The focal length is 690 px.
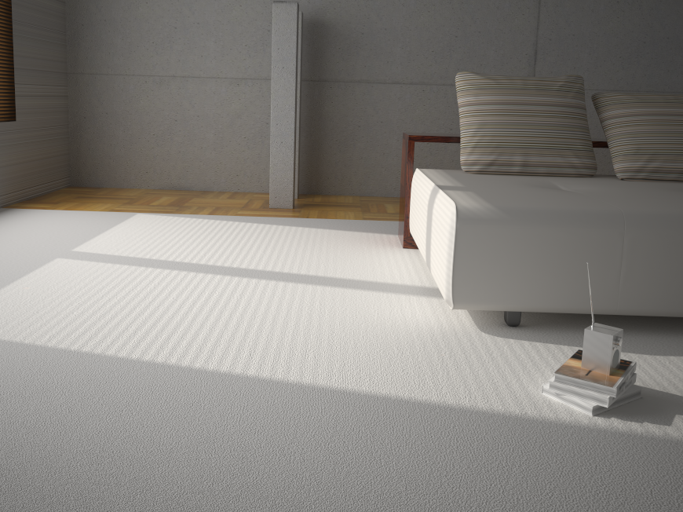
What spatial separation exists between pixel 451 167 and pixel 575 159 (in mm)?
2755

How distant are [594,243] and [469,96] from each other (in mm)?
1646

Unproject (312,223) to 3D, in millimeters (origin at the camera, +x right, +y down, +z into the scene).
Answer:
(-220, -245, 5181)

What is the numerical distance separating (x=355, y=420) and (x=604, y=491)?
0.68 m

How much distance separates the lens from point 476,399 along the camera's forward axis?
2.22 m

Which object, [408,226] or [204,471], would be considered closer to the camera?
[204,471]

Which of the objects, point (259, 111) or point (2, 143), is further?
point (259, 111)

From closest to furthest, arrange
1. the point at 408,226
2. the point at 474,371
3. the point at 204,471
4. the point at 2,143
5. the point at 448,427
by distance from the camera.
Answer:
the point at 204,471 < the point at 448,427 < the point at 474,371 < the point at 408,226 < the point at 2,143

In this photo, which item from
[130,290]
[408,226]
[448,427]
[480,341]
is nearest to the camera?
[448,427]

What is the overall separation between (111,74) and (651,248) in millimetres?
5337

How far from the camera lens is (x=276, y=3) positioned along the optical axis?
5444 mm

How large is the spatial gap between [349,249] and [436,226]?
1.29m

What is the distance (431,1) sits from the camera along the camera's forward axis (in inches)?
250

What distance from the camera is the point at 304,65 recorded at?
21.2 ft

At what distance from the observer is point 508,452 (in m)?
1.90

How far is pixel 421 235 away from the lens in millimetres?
3650

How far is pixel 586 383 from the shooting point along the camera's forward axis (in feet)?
7.08

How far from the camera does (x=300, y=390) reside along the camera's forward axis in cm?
224

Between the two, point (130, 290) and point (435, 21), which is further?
point (435, 21)

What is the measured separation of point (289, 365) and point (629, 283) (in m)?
1.41

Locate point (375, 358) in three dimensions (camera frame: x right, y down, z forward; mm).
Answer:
(123, 367, 2535)

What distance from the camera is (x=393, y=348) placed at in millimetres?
2644

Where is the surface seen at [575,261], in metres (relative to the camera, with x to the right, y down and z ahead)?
(0.94, 0.02, 2.79)
